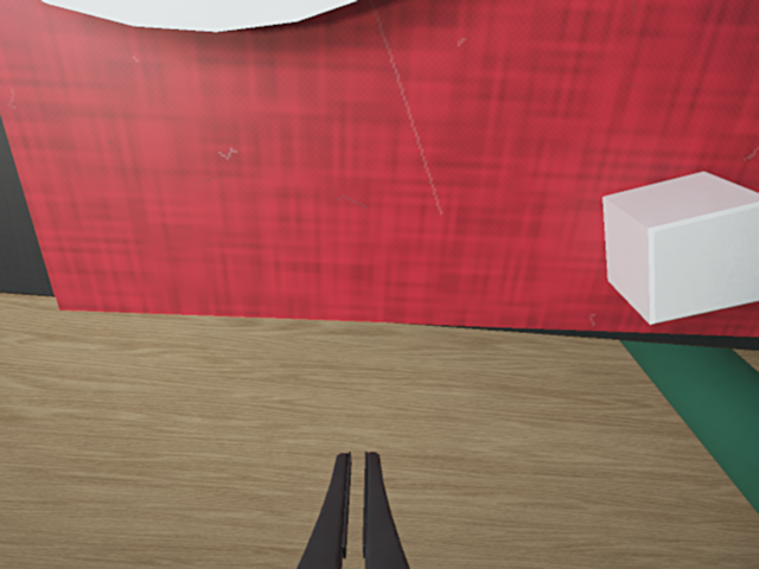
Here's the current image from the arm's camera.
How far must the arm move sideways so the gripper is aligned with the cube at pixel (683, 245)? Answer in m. 0.093m to the right
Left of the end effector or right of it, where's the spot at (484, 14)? right
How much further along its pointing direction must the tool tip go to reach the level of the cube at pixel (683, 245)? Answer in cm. 1.6cm
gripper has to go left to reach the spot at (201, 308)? yes
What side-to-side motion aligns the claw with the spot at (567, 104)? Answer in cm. 6.5cm to the right
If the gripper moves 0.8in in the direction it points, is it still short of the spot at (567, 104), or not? yes
